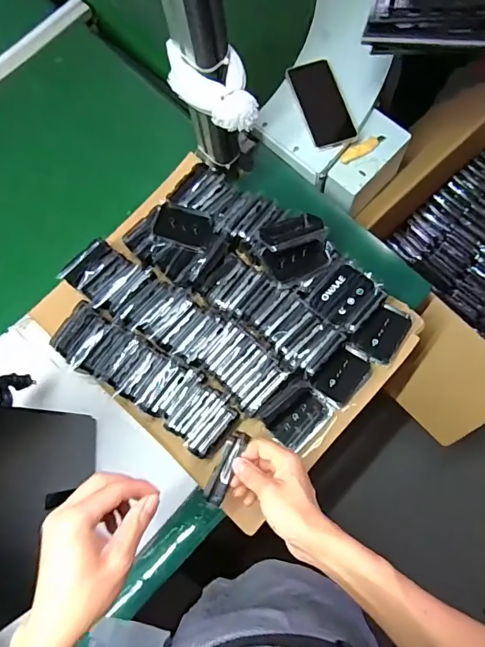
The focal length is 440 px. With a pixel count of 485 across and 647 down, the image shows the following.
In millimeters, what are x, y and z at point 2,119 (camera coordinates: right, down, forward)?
(-467, -397, 889)

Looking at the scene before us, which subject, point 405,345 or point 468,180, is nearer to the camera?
point 405,345

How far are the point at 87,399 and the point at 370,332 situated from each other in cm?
44.9

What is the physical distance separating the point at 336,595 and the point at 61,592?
30.3 cm

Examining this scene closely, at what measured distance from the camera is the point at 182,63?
556 millimetres

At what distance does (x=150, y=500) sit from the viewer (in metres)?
0.407

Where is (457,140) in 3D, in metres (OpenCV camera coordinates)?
(0.421, -0.358, 0.850)

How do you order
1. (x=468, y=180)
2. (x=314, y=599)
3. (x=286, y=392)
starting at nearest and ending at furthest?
1. (x=314, y=599)
2. (x=286, y=392)
3. (x=468, y=180)

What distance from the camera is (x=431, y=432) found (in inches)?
32.39

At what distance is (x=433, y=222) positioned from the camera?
40.88 inches

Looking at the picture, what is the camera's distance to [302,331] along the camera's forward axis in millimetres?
628

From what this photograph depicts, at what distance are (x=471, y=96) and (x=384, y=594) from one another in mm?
1001

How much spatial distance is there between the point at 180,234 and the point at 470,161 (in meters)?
0.794

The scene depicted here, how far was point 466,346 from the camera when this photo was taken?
0.750 meters

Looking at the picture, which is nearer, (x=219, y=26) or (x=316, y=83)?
(x=219, y=26)

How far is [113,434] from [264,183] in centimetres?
49.3

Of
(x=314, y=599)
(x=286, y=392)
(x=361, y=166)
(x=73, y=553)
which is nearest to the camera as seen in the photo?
(x=73, y=553)

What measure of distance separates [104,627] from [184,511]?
167 millimetres

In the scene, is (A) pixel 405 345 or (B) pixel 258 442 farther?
(A) pixel 405 345

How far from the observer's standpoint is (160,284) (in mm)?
661

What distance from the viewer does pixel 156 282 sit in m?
0.663

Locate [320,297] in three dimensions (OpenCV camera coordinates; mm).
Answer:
(112, -37, 629)

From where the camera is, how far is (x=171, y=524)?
645mm
